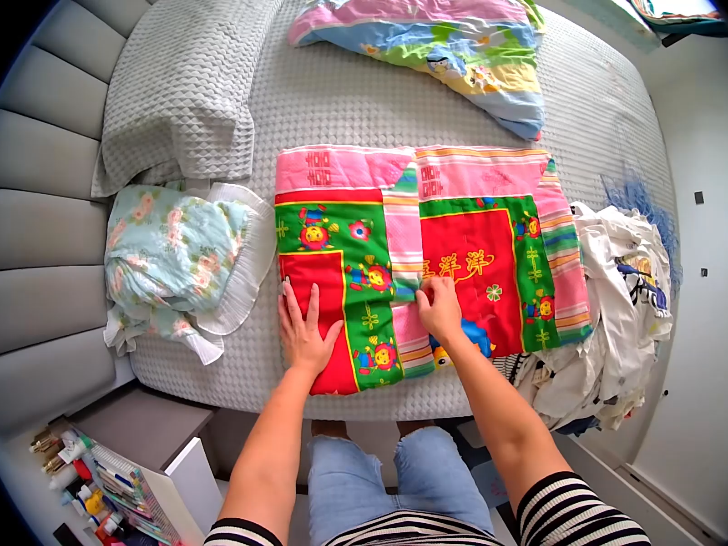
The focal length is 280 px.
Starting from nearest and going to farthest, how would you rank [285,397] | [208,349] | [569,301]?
[285,397] < [569,301] < [208,349]

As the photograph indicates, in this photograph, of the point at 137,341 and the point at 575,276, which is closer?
the point at 575,276

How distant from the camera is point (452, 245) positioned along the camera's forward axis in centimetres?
55.6

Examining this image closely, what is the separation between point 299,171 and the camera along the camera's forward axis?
479mm

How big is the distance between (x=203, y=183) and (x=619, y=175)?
119.4cm

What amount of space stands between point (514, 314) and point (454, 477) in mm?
379

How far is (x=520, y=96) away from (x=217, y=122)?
0.68m

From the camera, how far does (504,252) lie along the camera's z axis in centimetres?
55.5

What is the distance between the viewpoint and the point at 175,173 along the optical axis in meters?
0.54

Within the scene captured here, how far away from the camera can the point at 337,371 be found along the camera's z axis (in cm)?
50.2

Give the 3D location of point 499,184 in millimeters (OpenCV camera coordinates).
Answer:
(297, -200, 546)

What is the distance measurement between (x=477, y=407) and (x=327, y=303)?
0.32 meters

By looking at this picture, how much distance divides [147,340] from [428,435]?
798 mm

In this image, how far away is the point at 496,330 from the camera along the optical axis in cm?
55.5

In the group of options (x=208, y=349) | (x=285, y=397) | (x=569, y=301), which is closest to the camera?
(x=285, y=397)

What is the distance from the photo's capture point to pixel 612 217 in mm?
478

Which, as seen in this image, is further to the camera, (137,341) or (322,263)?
(137,341)

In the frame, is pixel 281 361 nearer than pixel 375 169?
No

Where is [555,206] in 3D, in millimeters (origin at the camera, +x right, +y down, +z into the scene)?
(434, -160, 522)

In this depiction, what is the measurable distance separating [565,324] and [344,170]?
0.53 m

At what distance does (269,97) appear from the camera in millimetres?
567

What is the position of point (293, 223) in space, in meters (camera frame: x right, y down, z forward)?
(-0.130, -0.091, 0.498)

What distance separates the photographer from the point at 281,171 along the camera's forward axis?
0.49 m
